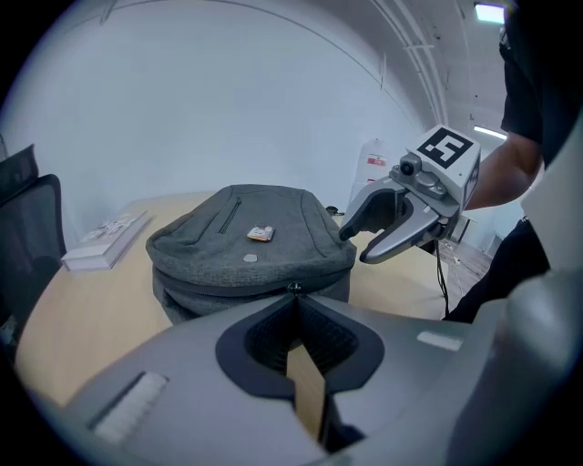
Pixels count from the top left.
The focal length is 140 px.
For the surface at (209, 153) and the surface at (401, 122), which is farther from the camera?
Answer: the surface at (401, 122)
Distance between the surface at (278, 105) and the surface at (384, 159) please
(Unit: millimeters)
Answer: 1118 mm
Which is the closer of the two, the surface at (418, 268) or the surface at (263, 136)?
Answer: the surface at (418, 268)
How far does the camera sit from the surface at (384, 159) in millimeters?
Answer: 1145 mm
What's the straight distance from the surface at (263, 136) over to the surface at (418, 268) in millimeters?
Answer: 972 mm
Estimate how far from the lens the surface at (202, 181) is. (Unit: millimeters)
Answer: 688 mm
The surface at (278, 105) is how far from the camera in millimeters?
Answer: 695 mm
